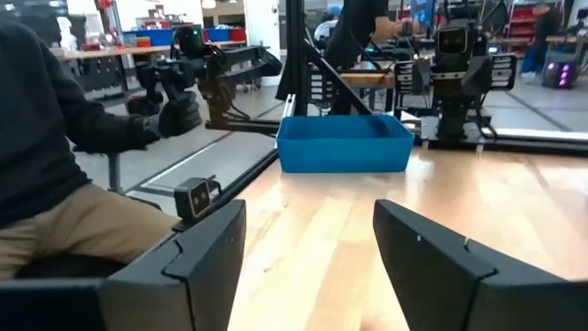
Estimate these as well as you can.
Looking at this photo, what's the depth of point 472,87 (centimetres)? 50.1 centimetres
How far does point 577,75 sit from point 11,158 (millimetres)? 6841 millimetres
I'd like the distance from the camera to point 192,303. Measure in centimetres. 6.0 centimetres
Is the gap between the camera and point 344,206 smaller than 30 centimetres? no
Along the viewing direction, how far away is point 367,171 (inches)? 23.8 inches
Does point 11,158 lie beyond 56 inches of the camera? no
